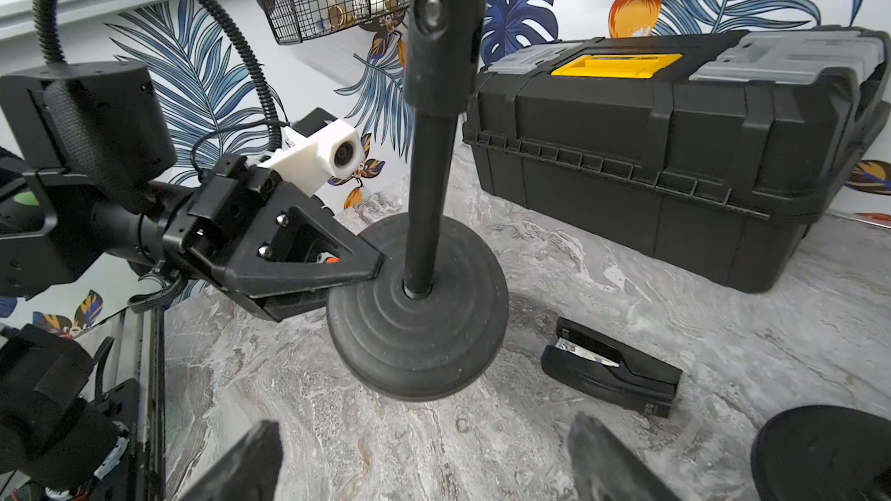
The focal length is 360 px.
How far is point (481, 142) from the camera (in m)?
0.553
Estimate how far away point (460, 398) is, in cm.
34.6
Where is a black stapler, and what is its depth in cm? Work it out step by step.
Position in the image: (612, 375)
Opposite edges: (599, 398), (623, 343)
Span in the image = √((623 - 599)² + (398 - 343)²) = 60 px
Physical span ≈ 4.9 cm
Depth = focal length × physical span / span in the image = 360 × 4.9 / 60 = 29.4 cm
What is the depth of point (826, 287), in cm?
34.3
